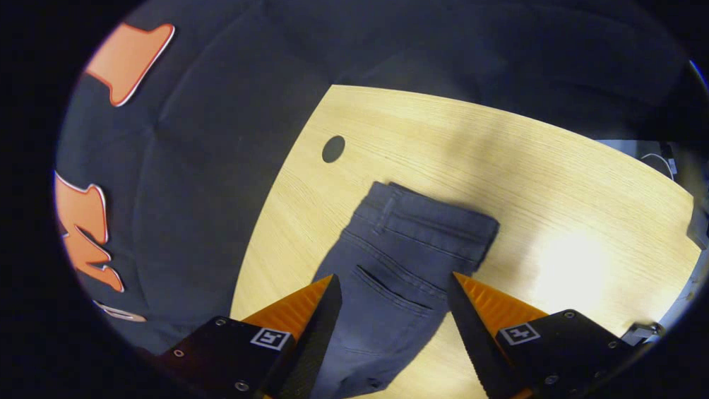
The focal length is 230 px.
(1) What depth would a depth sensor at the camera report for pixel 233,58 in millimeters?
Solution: 289 mm.
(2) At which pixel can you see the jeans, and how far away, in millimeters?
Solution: 398,265, 263 mm
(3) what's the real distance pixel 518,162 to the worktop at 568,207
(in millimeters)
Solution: 84 mm.
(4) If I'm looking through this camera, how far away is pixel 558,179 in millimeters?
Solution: 169 mm.
